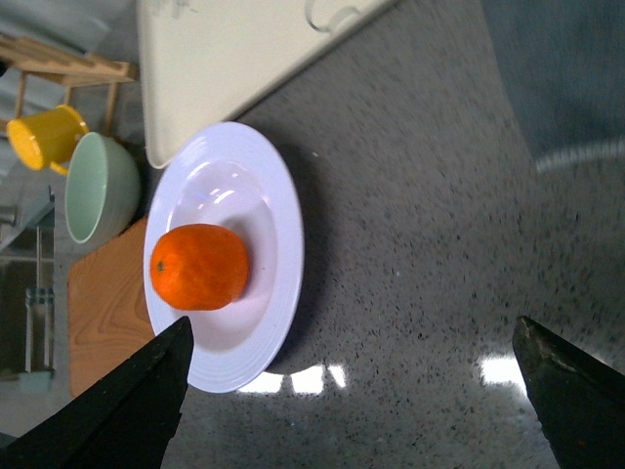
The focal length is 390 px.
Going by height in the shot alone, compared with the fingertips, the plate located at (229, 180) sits higher.
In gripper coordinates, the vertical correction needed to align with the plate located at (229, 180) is 4.9cm down.
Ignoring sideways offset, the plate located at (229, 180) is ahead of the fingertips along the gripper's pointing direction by 22.7cm.
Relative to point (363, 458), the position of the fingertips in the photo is higher.
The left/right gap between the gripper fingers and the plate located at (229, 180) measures 7.8cm to the left.
